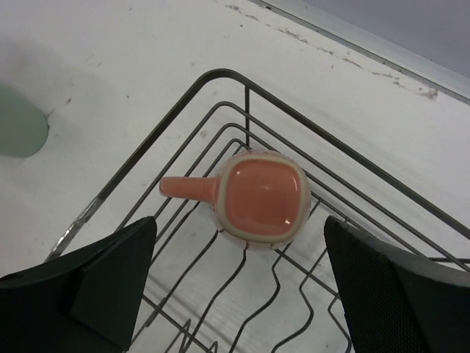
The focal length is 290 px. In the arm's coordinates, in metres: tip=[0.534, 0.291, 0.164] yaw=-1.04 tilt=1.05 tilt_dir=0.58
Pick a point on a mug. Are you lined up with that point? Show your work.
Mug: at (260, 198)
Going straight down, the gripper lands at: (240, 217)
Offset right in the image ≈ 0.012 m
Offset up in the image ≈ 0.010 m
Image right, in the arm's axes = (cos(yaw), sin(yaw)) = (cos(-1.04), sin(-1.04)) = (0.506, -0.862)
Image up, in the arm's axes = (-sin(yaw), cos(yaw)) = (0.862, 0.506)
Move = offset right · image right + offset up · image up = 0.012 · (0.506, -0.862) + 0.010 · (0.862, 0.506) = (0.015, -0.005) m
Goal = tip + move = (0.534, 0.291) + (0.015, -0.005) = (0.549, 0.286) m
Distance to move = √(0.015² + (-0.005)²) = 0.016 m
Lined up (within 0.02 m)? 0.016 < 0.02, so yes
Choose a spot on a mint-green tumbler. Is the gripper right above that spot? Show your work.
Mint-green tumbler: at (18, 131)
Going straight down, the gripper lands at: (240, 217)
Offset right in the image ≈ -0.228 m
Offset up in the image ≈ 0.088 m
Image right, in the arm's axes = (cos(yaw), sin(yaw)) = (cos(-1.04), sin(-1.04)) = (0.506, -0.862)
Image up, in the arm's axes = (-sin(yaw), cos(yaw)) = (0.862, 0.506)
Move = offset right · image right + offset up · image up = -0.228 · (0.506, -0.862) + 0.088 · (0.862, 0.506) = (-0.040, 0.241) m
Goal = tip + move = (0.534, 0.291) + (-0.040, 0.241) = (0.494, 0.532) m
Distance to move = √((-0.040)² + 0.241²) = 0.244 m
Lined up (within 0.02 m)? 0.244 ≥ 0.02, so no
